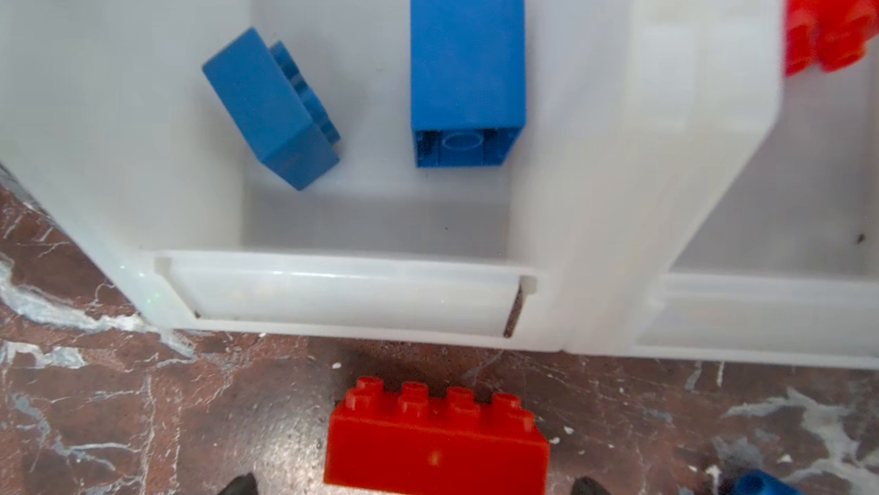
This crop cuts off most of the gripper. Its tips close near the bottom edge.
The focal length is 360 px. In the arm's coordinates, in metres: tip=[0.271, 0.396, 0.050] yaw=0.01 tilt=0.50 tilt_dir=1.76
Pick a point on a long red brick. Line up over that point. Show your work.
Long red brick: pixel (436, 453)
Spot straight below the gripper: (408, 476)
Offset right in the image ≈ 0.008 m
Offset up in the image ≈ 0.006 m
Image right, in the arm's axes = (cos(yaw), sin(yaw)) = (cos(0.01), sin(0.01)) = (1.000, 0.010)
Image up, in the arm's axes = (-sin(yaw), cos(yaw)) = (-0.010, 1.000)
Move = offset right * image right + offset up * image up = 0.008 * (1.000, 0.010) + 0.006 * (-0.010, 1.000) = (0.008, 0.006) m
New position = tip + move = (0.271, 0.396) + (0.008, 0.006) = (0.279, 0.402) m
Length of the move = sqrt(0.008^2 + 0.006^2) = 0.010 m
Lined up before the move (within 0.02 m)? 0.010 < 0.02, so yes
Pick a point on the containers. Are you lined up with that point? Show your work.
Containers: pixel (354, 295)
Spot straight below the gripper: (408, 476)
Offset right in the image ≈ -0.013 m
Offset up in the image ≈ 0.049 m
Image right, in the arm's axes = (cos(yaw), sin(yaw)) = (cos(0.01), sin(0.01)) = (1.000, 0.010)
Image up, in the arm's axes = (-sin(yaw), cos(yaw)) = (-0.010, 1.000)
Move = offset right * image right + offset up * image up = -0.013 * (1.000, 0.010) + 0.049 * (-0.010, 1.000) = (-0.013, 0.049) m
New position = tip + move = (0.271, 0.396) + (-0.013, 0.049) = (0.258, 0.445) m
Length of the move = sqrt((-0.013)^2 + 0.049^2) = 0.051 m
Lined up (within 0.02 m)? 0.051 >= 0.02, so no
